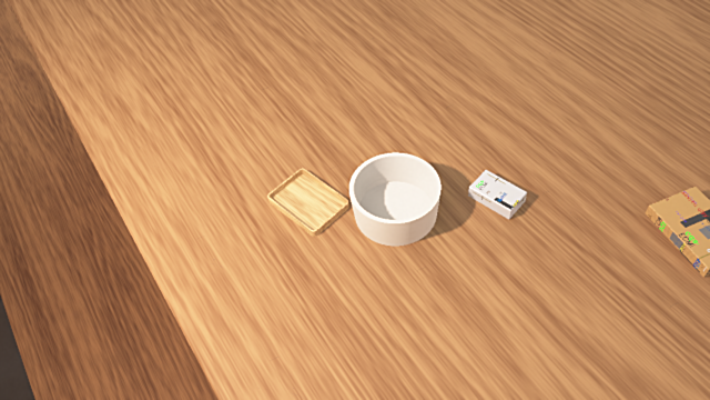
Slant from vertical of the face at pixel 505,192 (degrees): 90 degrees
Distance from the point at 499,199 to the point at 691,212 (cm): 19.9cm
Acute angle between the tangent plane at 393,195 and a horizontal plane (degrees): 0 degrees
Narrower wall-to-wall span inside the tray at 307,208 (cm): 5.5cm
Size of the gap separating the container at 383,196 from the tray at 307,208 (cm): 0.7cm
